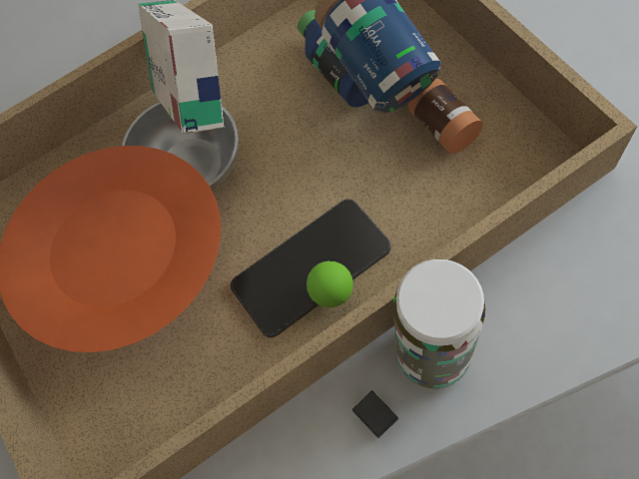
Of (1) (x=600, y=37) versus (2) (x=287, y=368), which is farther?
(1) (x=600, y=37)

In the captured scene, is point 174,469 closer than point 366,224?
Yes

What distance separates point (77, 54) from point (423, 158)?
0.438m

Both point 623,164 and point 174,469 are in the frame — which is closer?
point 174,469

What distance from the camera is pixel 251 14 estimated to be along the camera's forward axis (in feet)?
2.585

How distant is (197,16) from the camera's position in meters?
0.616

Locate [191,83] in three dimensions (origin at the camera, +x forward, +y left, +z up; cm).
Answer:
(59.0, 11.0, 13.4)

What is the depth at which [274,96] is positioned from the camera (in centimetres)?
76.1

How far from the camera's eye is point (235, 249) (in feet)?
2.263

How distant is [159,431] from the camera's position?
0.624m

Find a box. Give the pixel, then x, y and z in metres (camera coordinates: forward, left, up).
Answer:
(182, 65), at (0.581, 0.116, 0.147)

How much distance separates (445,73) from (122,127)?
0.363 m

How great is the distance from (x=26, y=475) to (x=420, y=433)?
0.327 meters

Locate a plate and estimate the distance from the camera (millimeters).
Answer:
(109,248), 649 millimeters

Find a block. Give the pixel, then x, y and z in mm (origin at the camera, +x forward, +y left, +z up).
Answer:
[374,414], at (597, -48, -153)

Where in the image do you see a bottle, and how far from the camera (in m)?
(446, 117), 0.674 m

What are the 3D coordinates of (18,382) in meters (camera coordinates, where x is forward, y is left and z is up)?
(0.637, 0.279, -0.133)

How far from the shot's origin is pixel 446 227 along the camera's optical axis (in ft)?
2.205

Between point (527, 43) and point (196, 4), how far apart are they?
0.346 meters

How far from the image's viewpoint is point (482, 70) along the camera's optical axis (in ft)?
2.434

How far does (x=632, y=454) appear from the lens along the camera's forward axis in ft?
4.096
